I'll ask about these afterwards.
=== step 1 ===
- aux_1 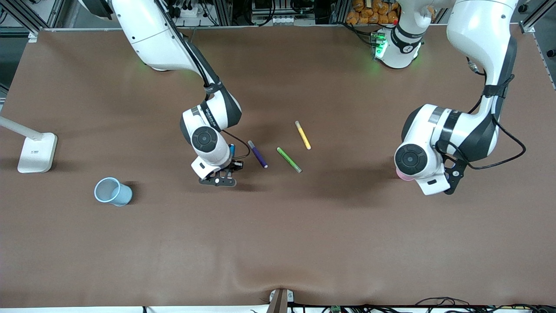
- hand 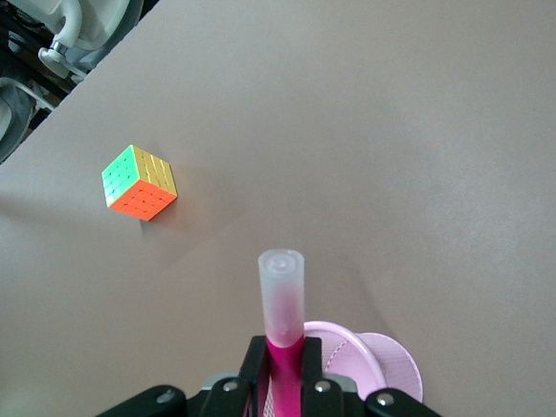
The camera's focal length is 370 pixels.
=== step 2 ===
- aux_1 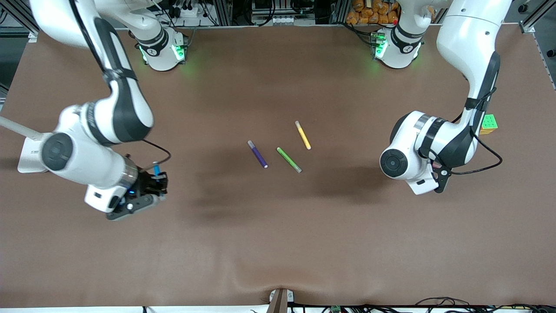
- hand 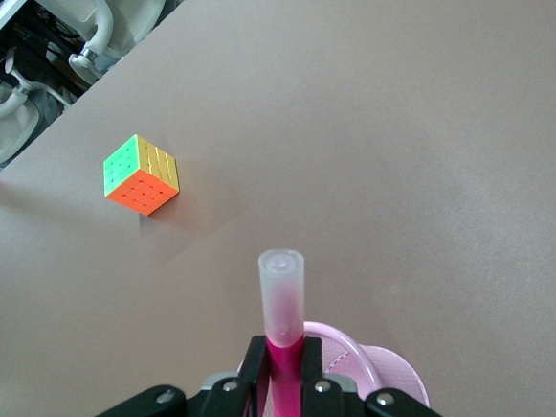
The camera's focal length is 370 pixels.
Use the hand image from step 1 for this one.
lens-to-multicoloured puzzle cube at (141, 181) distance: 16.8 in
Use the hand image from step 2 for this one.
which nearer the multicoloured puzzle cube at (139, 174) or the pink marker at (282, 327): The pink marker
